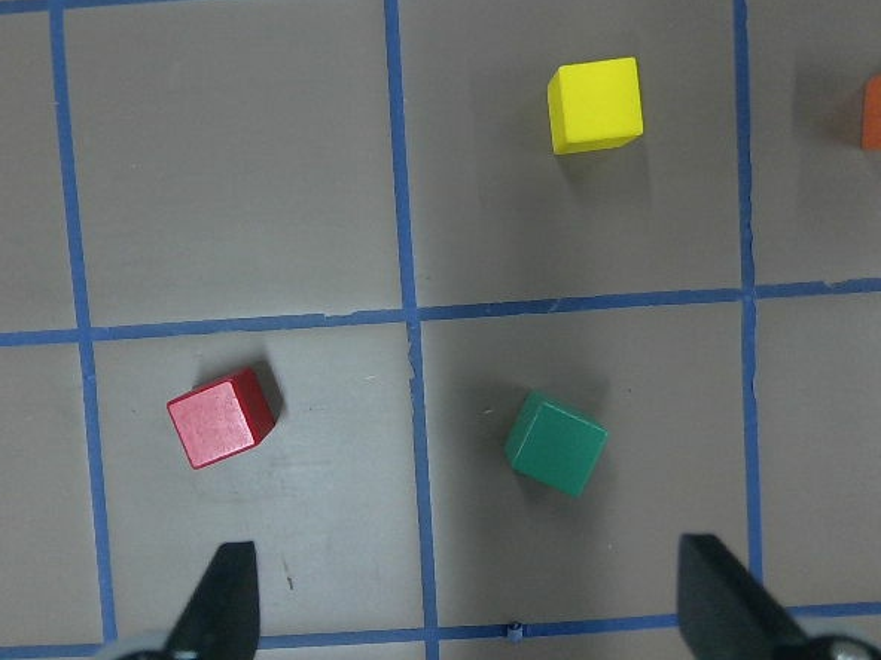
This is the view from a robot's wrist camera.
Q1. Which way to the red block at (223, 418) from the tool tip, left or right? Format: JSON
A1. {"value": "left"}

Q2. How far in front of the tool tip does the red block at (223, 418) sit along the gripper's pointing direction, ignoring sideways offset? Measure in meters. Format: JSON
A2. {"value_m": 0.292}

